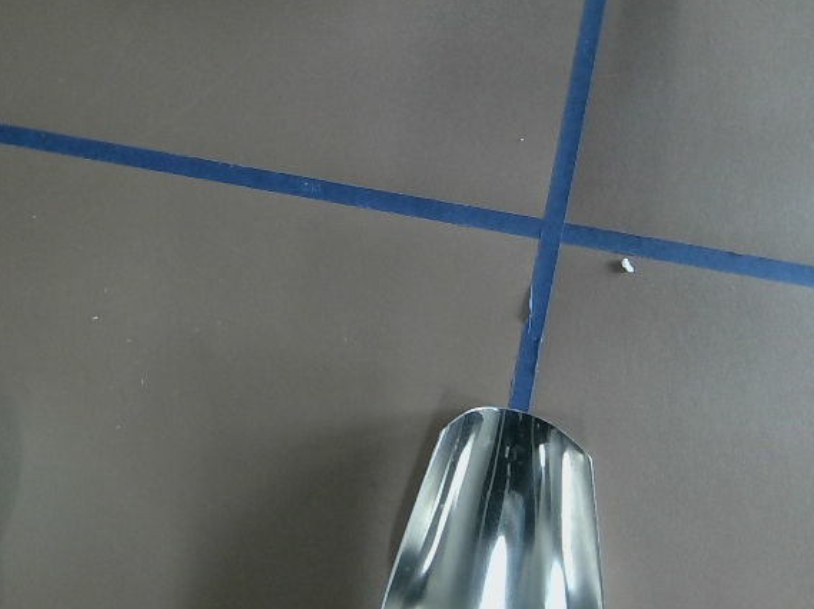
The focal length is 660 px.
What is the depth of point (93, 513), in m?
0.331
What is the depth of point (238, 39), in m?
0.331
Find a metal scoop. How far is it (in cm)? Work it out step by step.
Location: (494, 588)
Endpoints: (404, 537), (597, 537)
Span in the image = 597 - 404 = 193 px
Physical span ≈ 8.9 cm
Depth = focal length · physical span / span in the image = 660 · 8.9 / 193 = 30.4 cm
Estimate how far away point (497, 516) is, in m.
0.297
